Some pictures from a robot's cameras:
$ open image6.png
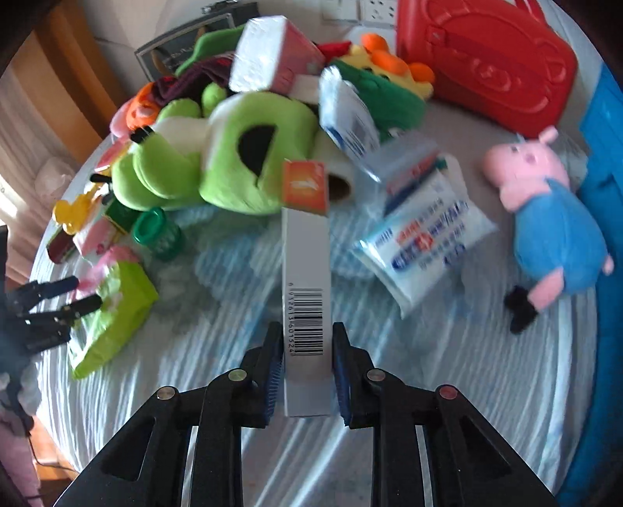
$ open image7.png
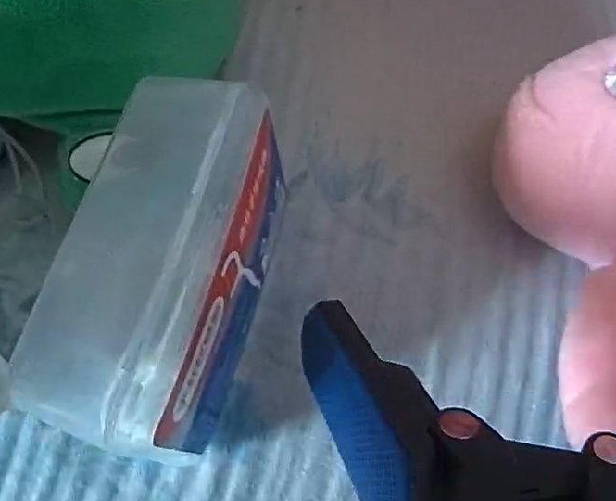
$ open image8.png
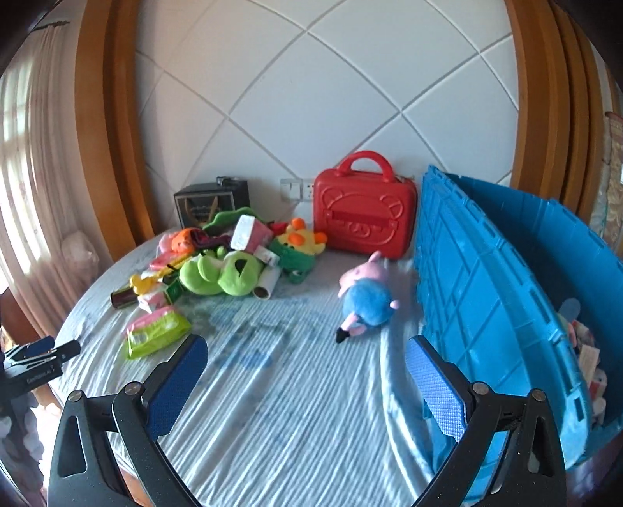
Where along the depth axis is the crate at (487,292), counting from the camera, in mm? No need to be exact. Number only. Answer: 163
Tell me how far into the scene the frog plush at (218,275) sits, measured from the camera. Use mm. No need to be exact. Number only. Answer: 534
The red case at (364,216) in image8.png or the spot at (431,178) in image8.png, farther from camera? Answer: red case at (364,216) in image8.png
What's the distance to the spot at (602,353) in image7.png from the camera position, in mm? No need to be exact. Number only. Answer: 111
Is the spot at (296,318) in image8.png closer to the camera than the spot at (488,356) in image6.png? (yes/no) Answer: no
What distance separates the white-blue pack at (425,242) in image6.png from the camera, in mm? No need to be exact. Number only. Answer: 162
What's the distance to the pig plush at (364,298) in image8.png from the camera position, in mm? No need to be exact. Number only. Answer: 445
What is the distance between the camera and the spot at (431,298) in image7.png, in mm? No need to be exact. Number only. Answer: 162
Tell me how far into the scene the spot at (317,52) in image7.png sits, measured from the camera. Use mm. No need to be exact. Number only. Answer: 197
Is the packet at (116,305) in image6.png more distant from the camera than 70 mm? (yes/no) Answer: yes
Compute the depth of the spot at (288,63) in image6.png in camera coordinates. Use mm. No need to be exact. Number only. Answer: 170
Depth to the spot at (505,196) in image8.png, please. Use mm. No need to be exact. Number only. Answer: 419
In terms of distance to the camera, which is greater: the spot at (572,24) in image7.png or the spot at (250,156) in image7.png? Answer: spot at (572,24) in image7.png
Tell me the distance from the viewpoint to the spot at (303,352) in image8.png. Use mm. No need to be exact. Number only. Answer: 443
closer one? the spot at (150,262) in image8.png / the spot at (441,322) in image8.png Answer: spot at (441,322) in image8.png
